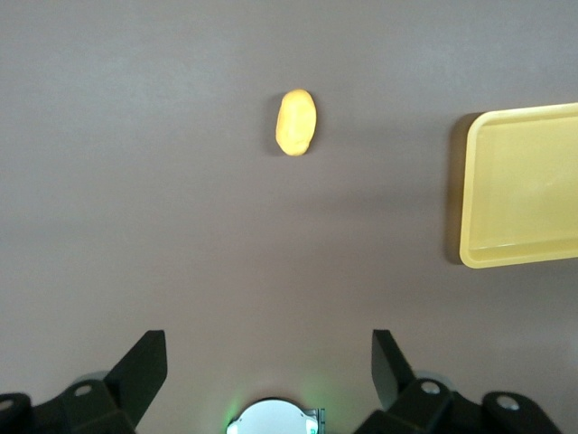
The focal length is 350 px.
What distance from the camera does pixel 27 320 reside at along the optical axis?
609 millimetres

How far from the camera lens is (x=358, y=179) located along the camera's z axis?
55.8cm

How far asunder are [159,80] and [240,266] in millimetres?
311

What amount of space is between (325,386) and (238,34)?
630mm

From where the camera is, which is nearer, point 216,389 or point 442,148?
point 442,148

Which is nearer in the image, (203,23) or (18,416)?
(18,416)

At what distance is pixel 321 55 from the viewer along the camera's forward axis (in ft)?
1.63

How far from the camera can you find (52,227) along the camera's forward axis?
55.9cm

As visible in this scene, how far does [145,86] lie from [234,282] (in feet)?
1.10

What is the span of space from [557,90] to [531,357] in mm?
494

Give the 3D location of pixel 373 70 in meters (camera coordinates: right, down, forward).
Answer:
(0.119, -0.219, 0.507)

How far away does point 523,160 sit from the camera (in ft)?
1.86

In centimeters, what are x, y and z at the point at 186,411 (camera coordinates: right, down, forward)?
(-20.8, 37.8, 68.8)

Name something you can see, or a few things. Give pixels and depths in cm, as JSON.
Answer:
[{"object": "potato", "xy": [294, 122], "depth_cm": 48.0}, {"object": "tray", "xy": [470, 226], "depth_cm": 57.7}]

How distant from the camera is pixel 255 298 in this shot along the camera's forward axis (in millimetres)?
616

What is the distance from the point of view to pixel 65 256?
1.888ft

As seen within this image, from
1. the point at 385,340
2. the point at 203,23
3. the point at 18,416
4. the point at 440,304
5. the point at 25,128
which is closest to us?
the point at 18,416

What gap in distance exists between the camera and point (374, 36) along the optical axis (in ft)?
1.62
